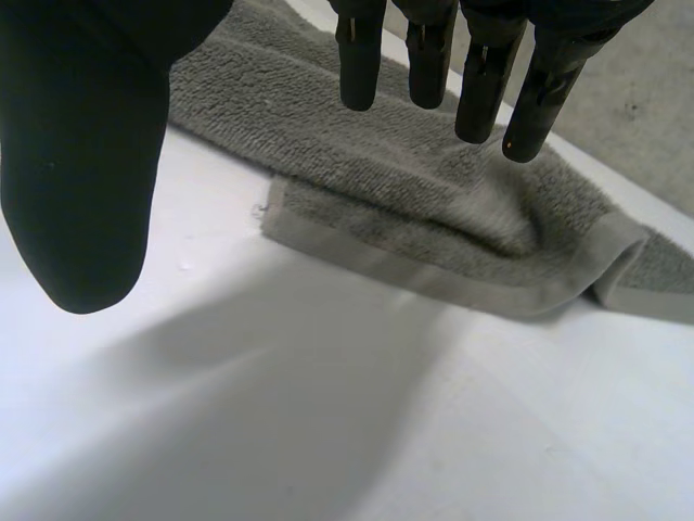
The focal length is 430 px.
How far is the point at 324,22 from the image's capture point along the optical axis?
62.3cm

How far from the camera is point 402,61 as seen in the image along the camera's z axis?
63.1 centimetres
